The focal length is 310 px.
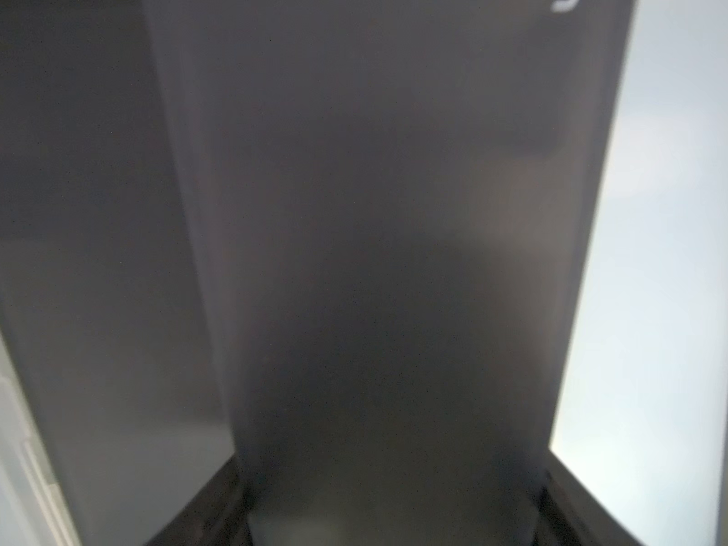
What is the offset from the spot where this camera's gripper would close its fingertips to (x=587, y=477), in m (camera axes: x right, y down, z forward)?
(0.070, 0.016, 0.005)

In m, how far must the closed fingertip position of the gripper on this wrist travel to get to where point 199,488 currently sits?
0.065

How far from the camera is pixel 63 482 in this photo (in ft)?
0.345

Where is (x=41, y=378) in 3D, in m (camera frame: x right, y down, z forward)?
(-0.095, 0.029, 0.098)

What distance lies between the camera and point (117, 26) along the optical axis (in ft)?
0.263

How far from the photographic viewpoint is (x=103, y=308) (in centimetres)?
9.6

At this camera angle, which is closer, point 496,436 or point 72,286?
point 496,436

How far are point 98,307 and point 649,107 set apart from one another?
0.165 meters

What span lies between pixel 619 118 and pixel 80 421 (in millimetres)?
180

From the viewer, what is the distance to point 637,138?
80mm

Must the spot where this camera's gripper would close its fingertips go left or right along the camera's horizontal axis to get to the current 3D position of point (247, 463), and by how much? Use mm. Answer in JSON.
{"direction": "left", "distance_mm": 35}

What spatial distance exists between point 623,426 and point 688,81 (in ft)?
0.329

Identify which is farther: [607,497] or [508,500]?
[607,497]

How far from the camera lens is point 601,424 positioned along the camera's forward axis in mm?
98

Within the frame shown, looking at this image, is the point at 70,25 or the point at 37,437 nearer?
the point at 70,25

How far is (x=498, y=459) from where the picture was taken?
0.073 m

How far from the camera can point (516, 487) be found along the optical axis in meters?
0.073

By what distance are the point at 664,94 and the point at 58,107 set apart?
0.160 m

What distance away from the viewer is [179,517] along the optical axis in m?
0.067

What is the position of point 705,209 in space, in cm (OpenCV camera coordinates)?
(10.4, -1.8, 8.6)

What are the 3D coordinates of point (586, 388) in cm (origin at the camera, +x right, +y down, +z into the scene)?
(7.3, 3.5, 9.5)

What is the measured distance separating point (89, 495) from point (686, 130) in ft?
0.691

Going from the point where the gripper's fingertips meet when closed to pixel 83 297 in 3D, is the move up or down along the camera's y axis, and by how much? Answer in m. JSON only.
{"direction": "up", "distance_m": 0.043}

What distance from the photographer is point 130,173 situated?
87 mm

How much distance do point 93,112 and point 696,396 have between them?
0.200 meters
